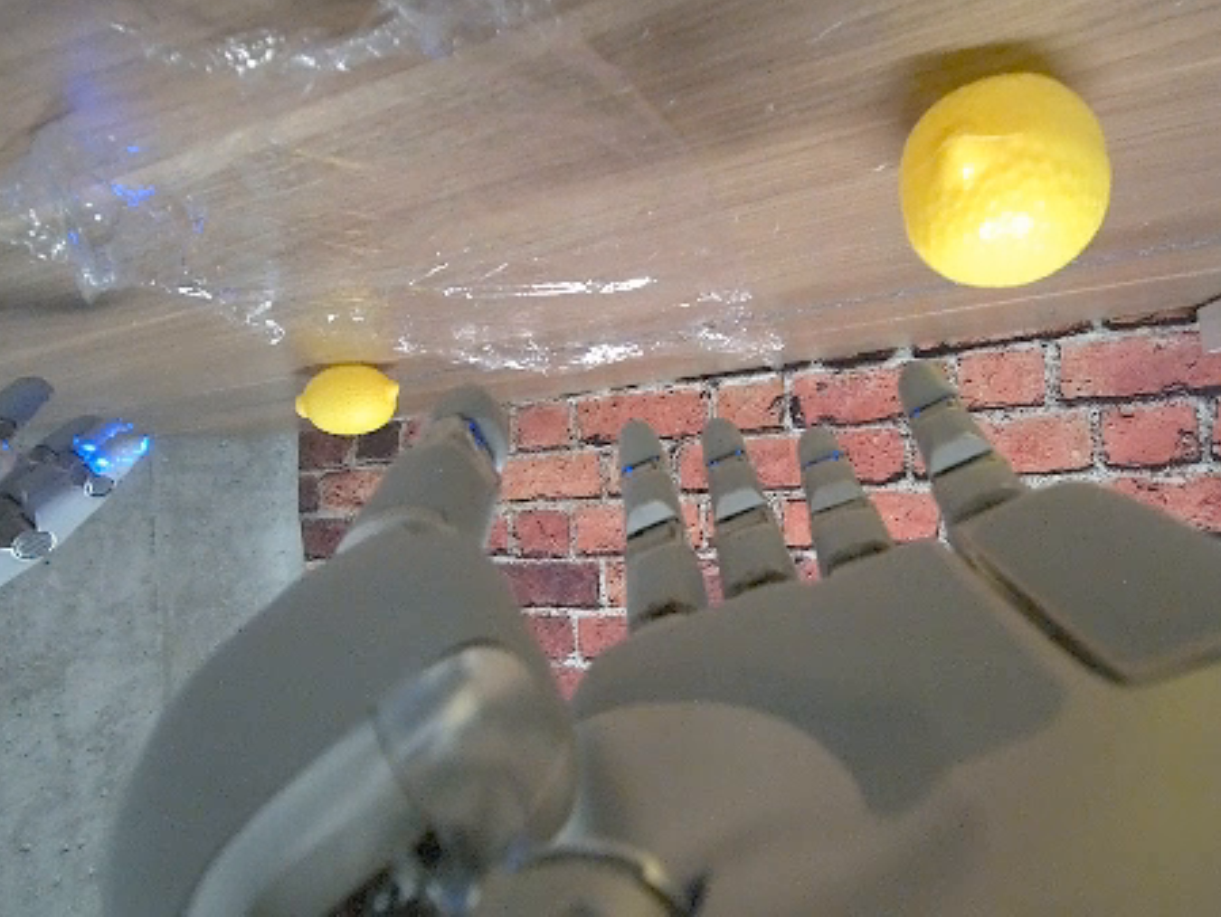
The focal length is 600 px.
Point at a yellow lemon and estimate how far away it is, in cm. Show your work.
Position in the image: (345, 402)
Edges: (297, 400), (394, 400)
Apparent size = 394 - 297 = 97 px
Actual size ≈ 8.1 cm
Distance = focal length × actual size / apparent size = 600 × 8.1 / 97 = 50.1 cm
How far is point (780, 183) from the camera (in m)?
0.256
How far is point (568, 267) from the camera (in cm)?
33.3
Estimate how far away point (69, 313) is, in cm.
34.1
